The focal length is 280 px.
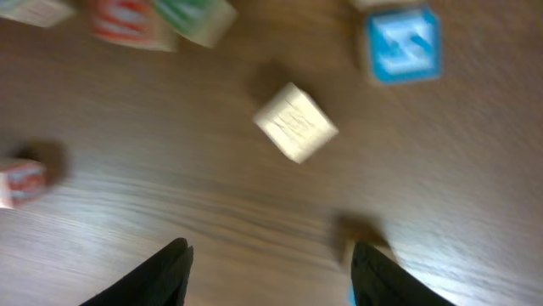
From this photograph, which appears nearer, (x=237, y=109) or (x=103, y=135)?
(x=237, y=109)

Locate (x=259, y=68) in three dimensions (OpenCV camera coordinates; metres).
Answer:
(-0.006, -0.055, 0.180)

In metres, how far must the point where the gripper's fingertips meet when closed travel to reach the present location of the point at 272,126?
0.078

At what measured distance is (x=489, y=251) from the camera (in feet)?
0.605

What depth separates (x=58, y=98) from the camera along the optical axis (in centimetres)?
20.7

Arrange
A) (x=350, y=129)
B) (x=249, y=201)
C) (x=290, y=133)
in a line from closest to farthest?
(x=290, y=133), (x=350, y=129), (x=249, y=201)

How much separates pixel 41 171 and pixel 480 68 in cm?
32.2

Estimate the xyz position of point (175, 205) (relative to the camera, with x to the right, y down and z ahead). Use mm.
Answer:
(-73, 41, 213)

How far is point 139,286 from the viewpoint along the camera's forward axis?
0.203ft

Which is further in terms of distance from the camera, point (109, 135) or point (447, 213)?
point (109, 135)

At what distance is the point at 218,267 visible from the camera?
220 millimetres

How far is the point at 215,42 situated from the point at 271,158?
3.36 inches

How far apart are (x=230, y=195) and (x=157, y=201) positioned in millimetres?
60

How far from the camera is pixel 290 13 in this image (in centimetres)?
16.9

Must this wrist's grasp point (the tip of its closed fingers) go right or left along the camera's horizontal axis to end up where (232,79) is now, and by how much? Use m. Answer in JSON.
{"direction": "left", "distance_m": 0.024}

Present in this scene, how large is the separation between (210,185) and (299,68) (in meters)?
0.104

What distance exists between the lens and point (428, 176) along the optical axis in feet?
0.588

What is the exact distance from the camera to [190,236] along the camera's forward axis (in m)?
0.217

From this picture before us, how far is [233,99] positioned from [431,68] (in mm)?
117

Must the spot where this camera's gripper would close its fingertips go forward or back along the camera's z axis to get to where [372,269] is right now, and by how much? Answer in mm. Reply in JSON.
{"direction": "back", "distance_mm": 19}

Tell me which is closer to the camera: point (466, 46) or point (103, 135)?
point (466, 46)

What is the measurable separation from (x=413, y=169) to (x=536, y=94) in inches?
3.11

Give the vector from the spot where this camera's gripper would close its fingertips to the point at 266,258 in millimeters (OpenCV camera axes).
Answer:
(-2, 47, 117)

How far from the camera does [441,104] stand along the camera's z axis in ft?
0.553

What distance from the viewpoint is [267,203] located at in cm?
20.0

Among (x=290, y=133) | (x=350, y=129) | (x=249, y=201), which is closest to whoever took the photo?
(x=290, y=133)

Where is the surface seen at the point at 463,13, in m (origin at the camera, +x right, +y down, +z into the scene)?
(0.111, -0.079, 0.156)
